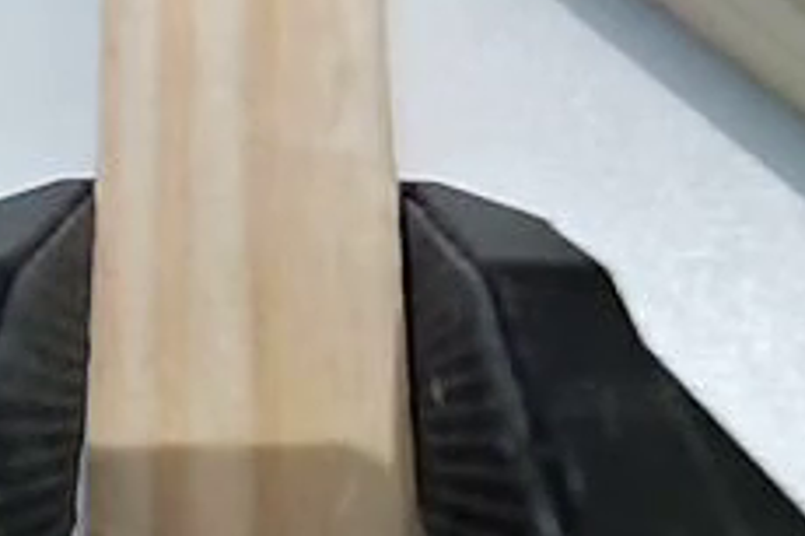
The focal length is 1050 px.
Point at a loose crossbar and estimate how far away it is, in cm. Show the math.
Pixel: (229, 506)
Opposite edges: (92, 364), (404, 364)
Size in the image = 404 − 92 = 312 px
Actual size ≈ 2.7 cm
Depth = focal length × actual size ÷ size in the image = 1050 × 2.7 ÷ 312 = 9.1 cm
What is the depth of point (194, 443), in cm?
8.8
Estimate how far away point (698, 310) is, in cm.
9.0
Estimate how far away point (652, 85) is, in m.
0.097
